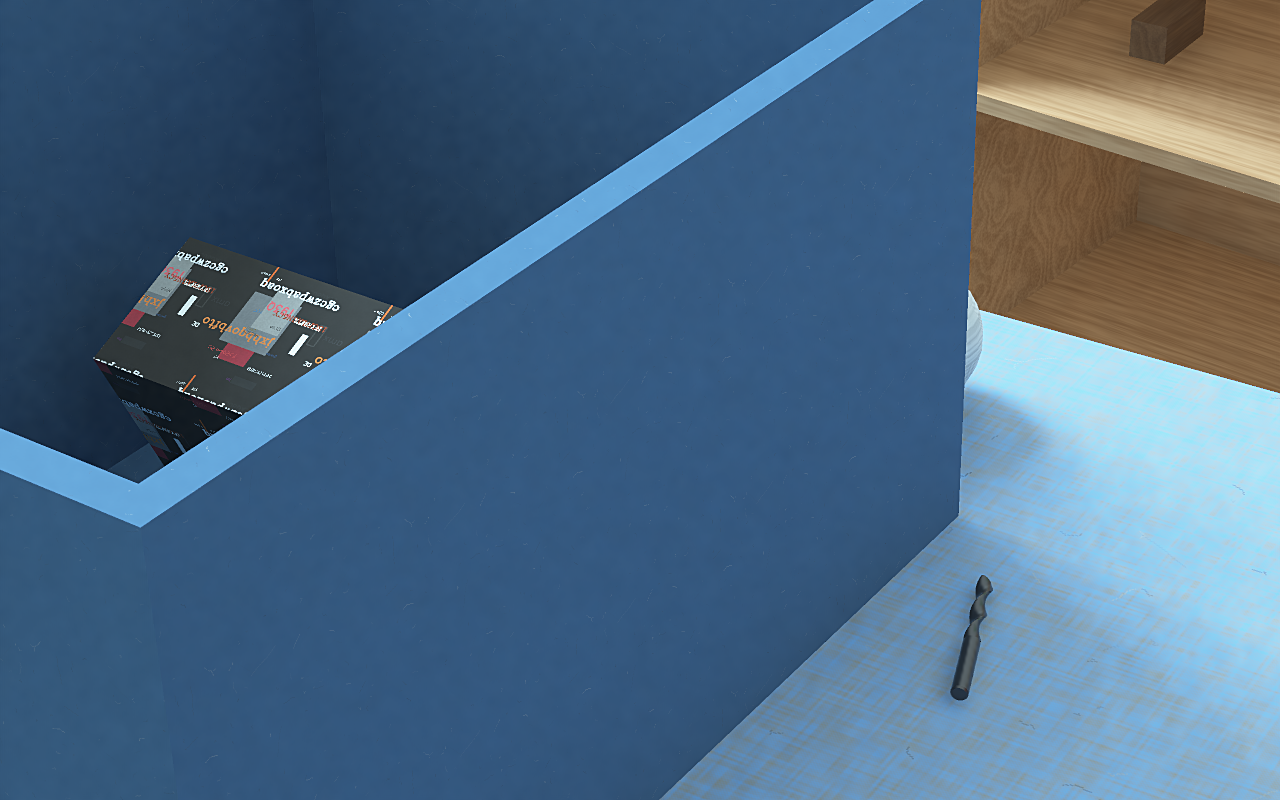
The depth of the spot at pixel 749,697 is 93 cm.
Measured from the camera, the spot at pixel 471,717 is 79 cm away.
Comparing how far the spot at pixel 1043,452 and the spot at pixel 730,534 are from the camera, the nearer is the spot at pixel 730,534.
